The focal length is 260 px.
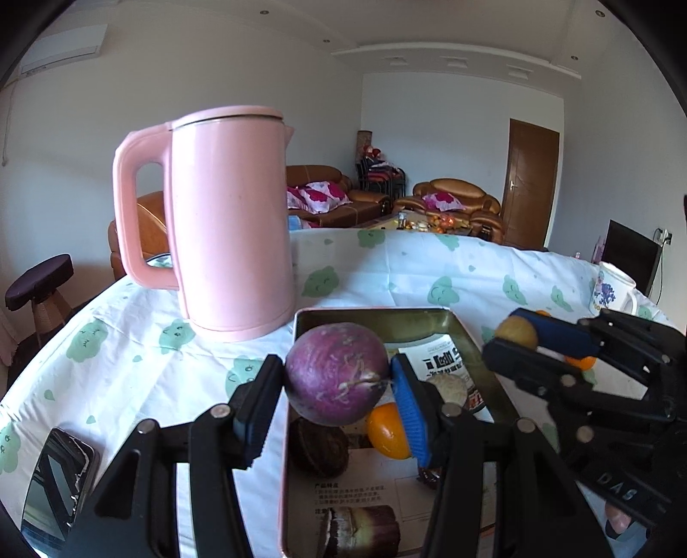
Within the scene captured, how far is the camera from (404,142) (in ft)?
12.39

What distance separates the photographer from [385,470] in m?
0.14

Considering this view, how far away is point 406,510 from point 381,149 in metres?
4.77

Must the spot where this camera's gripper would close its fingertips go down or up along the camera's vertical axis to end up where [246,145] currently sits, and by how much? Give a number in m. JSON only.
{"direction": "up", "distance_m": 0.162}

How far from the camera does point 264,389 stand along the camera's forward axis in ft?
0.29

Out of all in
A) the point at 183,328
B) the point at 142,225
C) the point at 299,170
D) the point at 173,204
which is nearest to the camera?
the point at 173,204

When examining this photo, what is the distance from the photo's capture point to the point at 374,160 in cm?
382.1

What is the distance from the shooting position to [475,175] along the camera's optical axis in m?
3.42

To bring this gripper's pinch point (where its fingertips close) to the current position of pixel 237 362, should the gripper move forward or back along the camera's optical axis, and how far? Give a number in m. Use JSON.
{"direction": "forward", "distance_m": 0.098}

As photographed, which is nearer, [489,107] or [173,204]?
[173,204]

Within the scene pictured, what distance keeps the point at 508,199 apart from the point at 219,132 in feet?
14.55

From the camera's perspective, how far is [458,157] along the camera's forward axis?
344.0cm

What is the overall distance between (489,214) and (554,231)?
1372 millimetres

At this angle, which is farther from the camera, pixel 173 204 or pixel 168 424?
pixel 173 204

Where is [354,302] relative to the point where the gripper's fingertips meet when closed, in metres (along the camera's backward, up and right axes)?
(-0.200, 0.023, 0.023)

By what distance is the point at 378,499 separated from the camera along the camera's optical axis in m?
0.12

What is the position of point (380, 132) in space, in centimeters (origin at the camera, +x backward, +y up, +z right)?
(-390.7, 279.9, 77.5)

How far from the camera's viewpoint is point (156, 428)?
61 mm

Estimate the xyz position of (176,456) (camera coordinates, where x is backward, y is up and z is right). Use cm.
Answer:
(-6.1, -5.3, -5.1)

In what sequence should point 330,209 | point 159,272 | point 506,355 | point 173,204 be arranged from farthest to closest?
point 330,209 → point 159,272 → point 173,204 → point 506,355

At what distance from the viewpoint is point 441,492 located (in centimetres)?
4.7

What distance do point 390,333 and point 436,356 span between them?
0.168ft

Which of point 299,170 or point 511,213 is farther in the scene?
point 511,213

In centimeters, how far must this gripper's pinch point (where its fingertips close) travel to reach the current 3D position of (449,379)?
8.7

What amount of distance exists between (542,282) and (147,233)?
1424 mm

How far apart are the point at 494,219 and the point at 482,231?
1.068 feet

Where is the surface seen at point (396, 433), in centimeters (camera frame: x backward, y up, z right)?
(-14.1, -8.5, 3.7)
